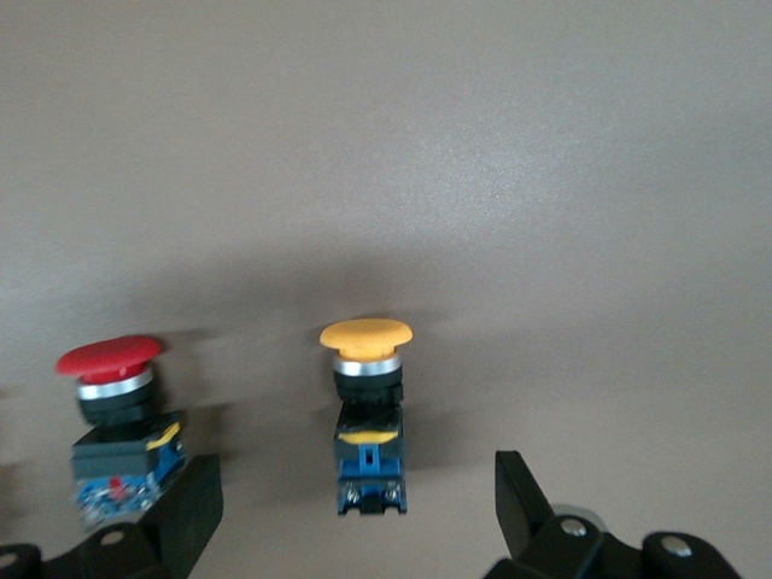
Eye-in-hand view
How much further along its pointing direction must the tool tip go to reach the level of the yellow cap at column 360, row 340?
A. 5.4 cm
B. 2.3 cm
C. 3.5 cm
C
